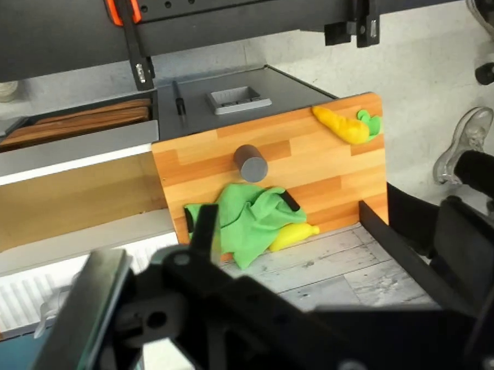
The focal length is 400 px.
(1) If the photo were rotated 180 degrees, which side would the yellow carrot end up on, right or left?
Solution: left
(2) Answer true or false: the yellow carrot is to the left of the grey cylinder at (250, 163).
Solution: false
